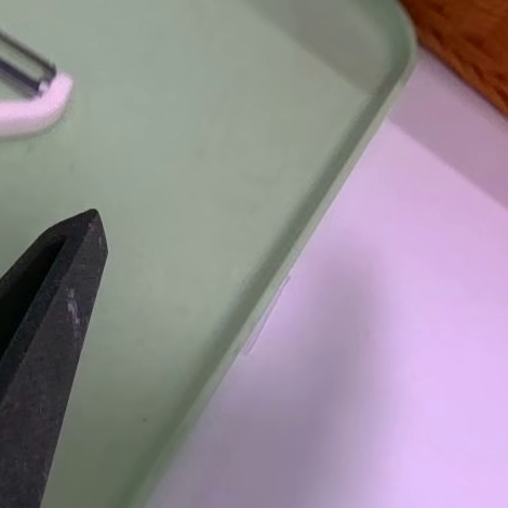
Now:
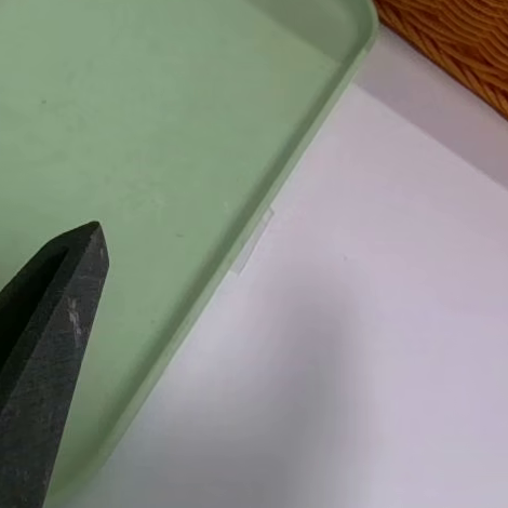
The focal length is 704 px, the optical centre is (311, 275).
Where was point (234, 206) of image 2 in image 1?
[245, 271]
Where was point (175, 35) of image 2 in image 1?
[187, 63]
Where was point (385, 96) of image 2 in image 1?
[420, 132]
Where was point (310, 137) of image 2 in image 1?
[335, 187]
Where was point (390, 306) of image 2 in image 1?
[417, 386]
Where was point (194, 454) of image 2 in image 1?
out of view
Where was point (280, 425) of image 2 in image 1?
out of view
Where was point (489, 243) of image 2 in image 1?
out of view
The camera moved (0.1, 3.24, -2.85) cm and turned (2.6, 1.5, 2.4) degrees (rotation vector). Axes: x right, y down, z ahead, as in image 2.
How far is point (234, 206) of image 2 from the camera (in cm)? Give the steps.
Same point in image 1: (245, 271)
Lens distortion: small
With the camera's turn undone = (245, 271) rotated by (-2.6, -1.5, -2.4) degrees = (227, 306)
Disparity in y = 306 - 206 = 100 px
Pixels from centre = 306 - 275 = 31 px
Depth = (focal length * move down - pixels from centre * move ahead) / disparity = (704 * 3.24 - 31 * (-2.85)) / 100 = (2280.96 - (-88.35)) / 100 = 2369.31 / 100 = 23.7 cm
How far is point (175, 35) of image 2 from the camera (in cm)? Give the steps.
Same point in image 1: (187, 63)
Lens distortion: small
With the camera's turn undone = (187, 63) rotated by (-2.6, -1.5, -2.4) degrees = (162, 102)
Disparity in y = 102 - 35 = 67 px
Pixels from centre = 102 - 275 = -173 px
Depth = (focal length * move down - pixels from centre * move ahead) / disparity = (704 * 3.24 - (-173) * (-2.85)) / 67 = (2280.96 - 493.05) / 67 = 1787.91 / 67 = 26.7 cm
